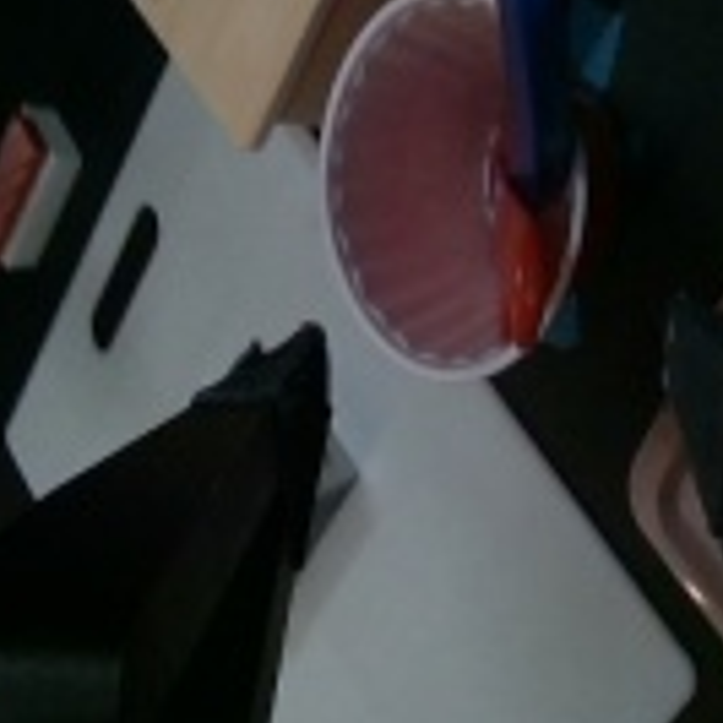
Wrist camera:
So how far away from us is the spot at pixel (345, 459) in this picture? Roughly 45.0 cm
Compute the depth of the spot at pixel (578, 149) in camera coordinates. Roughly 26.3 cm
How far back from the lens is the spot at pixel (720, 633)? Roughly 35.3 cm
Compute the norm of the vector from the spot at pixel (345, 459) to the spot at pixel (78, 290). Roughly 21.9 cm
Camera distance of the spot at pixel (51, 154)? Roughly 54.1 cm
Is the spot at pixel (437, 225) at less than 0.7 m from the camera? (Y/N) Y
